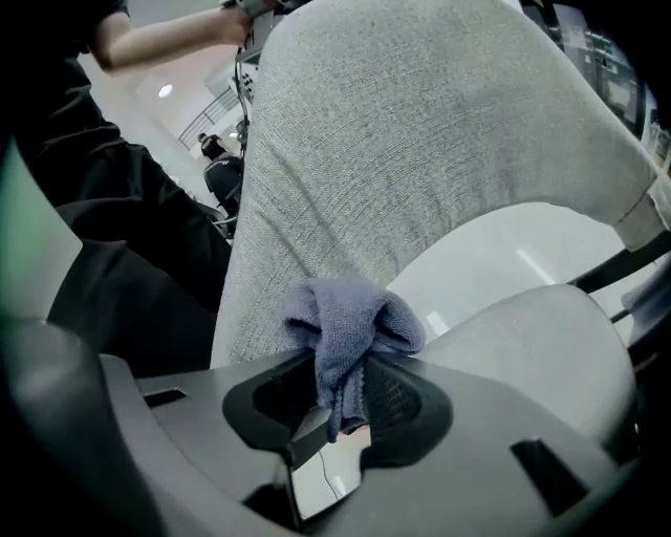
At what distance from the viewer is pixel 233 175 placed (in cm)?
122.5

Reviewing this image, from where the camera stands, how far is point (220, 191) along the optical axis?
1.290 metres

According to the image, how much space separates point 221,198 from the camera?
136.1cm
